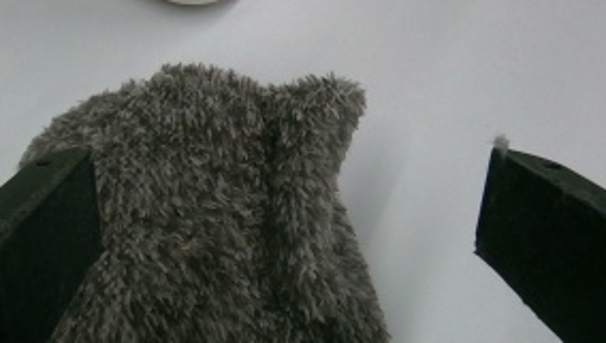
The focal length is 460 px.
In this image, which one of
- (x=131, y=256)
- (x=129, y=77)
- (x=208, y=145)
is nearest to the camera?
(x=131, y=256)

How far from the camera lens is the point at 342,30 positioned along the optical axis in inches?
8.69

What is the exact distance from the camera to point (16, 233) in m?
0.061

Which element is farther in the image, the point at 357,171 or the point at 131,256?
the point at 357,171

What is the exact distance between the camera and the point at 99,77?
19.4 cm

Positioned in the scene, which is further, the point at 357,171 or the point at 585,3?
the point at 585,3

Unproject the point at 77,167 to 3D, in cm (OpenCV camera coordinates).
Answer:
(-4.1, -0.1, 8.1)

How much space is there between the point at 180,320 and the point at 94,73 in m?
0.126

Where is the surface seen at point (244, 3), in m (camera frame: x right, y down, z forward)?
(-0.029, -0.083, 0.221)

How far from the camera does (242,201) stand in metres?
0.151

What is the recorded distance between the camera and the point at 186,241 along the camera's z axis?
0.131 meters

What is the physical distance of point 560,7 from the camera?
0.243m

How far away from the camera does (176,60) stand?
20.3 cm

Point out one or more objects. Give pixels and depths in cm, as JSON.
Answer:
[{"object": "grey cloth", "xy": [222, 243], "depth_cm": 14.0}]

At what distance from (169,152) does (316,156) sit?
4.5cm

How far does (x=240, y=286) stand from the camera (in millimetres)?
139

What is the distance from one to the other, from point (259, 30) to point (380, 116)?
0.228ft

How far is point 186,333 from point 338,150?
0.069 meters
